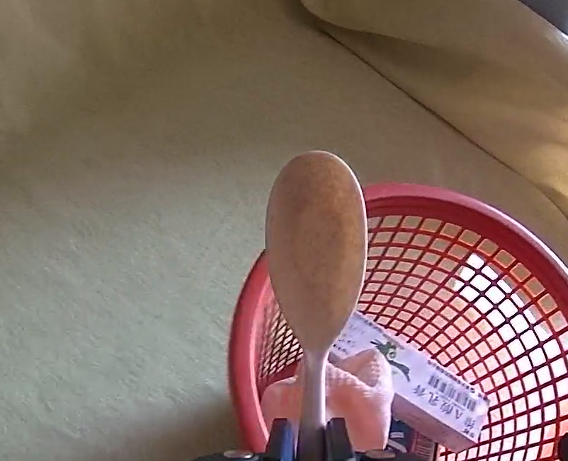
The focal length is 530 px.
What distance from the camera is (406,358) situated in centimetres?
31.1

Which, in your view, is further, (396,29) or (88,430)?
(396,29)

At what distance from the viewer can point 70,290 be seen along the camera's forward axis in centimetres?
38.3

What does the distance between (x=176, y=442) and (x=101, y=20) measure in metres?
0.36

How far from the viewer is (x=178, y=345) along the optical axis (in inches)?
14.87

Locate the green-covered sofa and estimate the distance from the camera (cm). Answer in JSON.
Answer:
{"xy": [44, 278], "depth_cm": 38.4}

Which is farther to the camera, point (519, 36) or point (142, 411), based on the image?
point (519, 36)

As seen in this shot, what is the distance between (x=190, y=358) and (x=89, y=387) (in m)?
0.08

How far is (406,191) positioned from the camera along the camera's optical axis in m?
0.28

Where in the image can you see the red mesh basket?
(540, 306)

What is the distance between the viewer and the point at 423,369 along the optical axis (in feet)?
1.02

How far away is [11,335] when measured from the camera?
1.159 feet

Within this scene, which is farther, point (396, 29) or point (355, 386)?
point (396, 29)

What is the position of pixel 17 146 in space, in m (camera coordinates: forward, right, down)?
(0.439, -0.244, -0.084)

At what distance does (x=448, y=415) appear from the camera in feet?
0.97

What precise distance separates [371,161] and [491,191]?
0.15m

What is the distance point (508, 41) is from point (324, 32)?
24.0cm

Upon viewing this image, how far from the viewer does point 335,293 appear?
0.14 m

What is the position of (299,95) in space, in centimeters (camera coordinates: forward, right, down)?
(56.4, 1.5, -14.8)
